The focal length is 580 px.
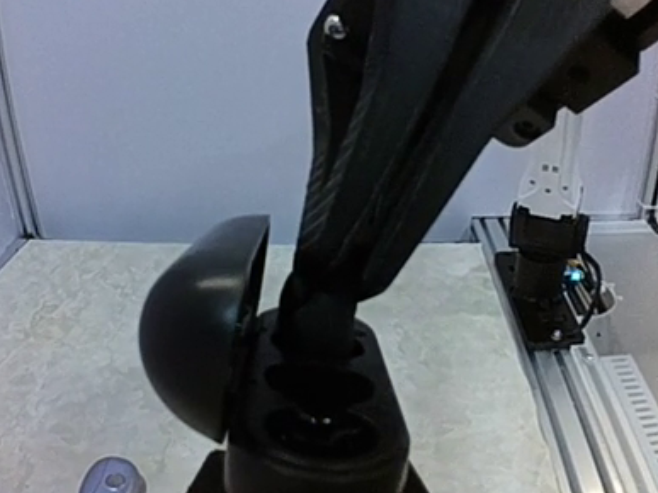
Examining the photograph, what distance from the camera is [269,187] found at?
0.862 meters

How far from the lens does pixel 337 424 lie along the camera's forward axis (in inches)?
3.04

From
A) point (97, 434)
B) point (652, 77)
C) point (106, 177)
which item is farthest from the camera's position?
point (106, 177)

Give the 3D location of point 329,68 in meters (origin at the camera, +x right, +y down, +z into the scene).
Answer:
(0.000, -0.042, 0.133)

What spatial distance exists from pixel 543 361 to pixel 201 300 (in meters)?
0.584

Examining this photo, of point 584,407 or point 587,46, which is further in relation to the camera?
point 584,407

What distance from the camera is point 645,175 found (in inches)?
32.15

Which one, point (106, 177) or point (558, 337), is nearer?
point (558, 337)

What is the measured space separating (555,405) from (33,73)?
843mm

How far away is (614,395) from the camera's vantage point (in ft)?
1.735

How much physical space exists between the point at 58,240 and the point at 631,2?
0.887 meters

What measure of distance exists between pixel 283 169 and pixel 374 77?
76.0 cm

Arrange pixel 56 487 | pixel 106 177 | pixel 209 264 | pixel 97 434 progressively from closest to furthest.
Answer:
pixel 209 264
pixel 56 487
pixel 97 434
pixel 106 177

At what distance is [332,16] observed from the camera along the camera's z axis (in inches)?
5.23

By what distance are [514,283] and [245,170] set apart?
16.50 inches

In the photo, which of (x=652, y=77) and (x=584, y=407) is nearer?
(x=584, y=407)

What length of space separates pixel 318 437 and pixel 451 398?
0.504 m

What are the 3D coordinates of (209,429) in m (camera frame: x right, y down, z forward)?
(-0.014, 0.022, 0.066)

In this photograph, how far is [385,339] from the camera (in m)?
0.636

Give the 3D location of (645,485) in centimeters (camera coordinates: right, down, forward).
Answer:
(27.3, 21.4, 42.7)

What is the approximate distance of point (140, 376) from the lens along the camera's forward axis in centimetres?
58.4

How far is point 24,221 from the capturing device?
35.47 inches

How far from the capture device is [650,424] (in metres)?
0.486
